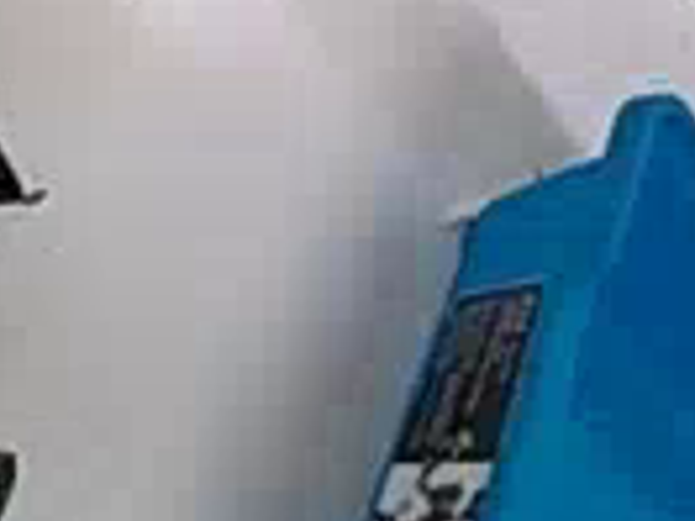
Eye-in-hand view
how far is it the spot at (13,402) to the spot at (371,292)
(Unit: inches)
Approximately 4.8 inches.
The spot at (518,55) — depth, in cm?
41.8 centimetres or so.
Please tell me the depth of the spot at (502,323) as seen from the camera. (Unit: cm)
33.2 centimetres.
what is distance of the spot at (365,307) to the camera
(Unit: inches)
Roughly 13.7 inches from the viewpoint.
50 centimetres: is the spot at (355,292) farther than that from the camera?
No
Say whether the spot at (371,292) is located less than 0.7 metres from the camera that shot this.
Yes
